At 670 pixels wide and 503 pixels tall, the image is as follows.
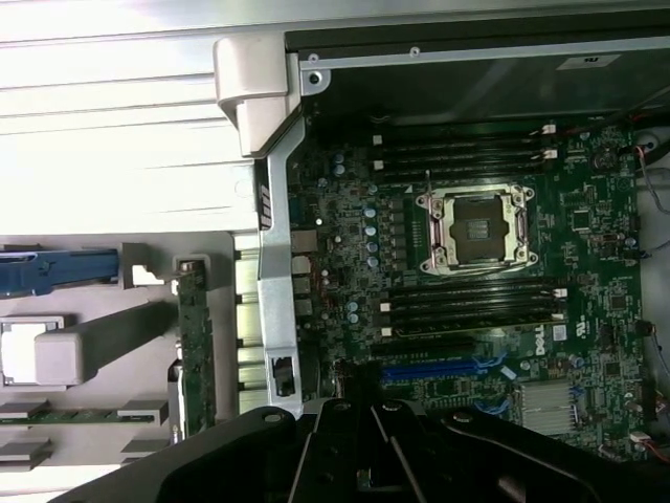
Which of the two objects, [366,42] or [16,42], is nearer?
[366,42]

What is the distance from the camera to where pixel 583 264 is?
0.355 meters

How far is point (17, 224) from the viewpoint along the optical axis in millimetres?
368

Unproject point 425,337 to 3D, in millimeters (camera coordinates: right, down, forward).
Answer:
(78, 69, 350)

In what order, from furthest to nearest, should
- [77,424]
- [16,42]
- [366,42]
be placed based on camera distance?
[16,42] > [77,424] > [366,42]

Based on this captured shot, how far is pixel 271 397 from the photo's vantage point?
204mm

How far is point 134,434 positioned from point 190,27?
36.6cm

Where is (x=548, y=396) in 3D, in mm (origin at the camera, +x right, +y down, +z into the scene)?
(186, 121, 354)

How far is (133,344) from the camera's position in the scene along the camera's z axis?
0.989 ft

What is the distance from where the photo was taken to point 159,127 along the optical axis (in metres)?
0.366

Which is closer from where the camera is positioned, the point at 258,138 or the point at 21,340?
the point at 258,138

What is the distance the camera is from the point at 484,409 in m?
0.356

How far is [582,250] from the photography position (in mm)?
354

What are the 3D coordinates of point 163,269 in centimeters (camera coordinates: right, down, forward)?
(-15.1, 1.2, 36.4)

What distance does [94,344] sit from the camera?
0.787 feet

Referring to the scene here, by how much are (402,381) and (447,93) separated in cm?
23.2

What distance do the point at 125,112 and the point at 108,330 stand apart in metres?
0.209

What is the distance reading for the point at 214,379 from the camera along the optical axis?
0.351m

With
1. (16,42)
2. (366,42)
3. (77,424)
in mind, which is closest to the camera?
(366,42)

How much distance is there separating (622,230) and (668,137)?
0.100 meters

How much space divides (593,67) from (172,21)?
0.337 meters

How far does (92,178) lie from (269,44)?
0.837 feet

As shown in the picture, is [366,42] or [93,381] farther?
[93,381]
